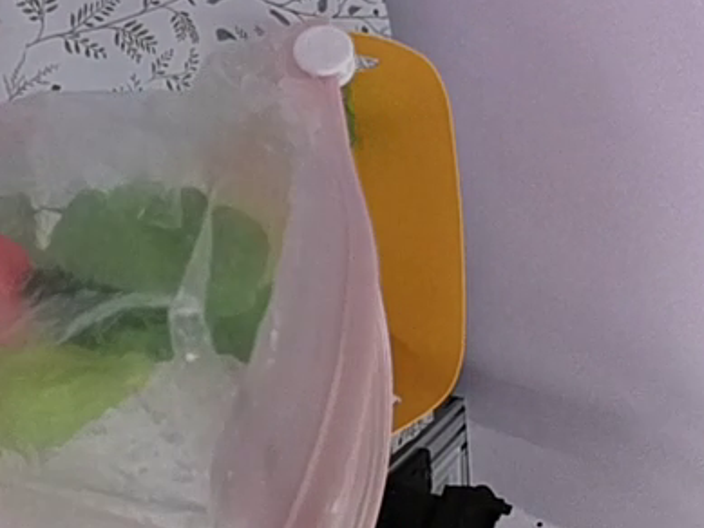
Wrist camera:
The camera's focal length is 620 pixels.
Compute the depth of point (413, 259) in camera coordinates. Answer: 59.4 centimeters.
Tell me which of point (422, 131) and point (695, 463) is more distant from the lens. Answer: Point (695, 463).
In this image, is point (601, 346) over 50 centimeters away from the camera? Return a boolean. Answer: True
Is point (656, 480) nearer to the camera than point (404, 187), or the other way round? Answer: Point (404, 187).
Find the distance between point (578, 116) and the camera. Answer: 66.4 centimeters.
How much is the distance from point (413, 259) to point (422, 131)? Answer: 12.2 centimeters.
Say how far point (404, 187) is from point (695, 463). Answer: 50.5 centimeters.
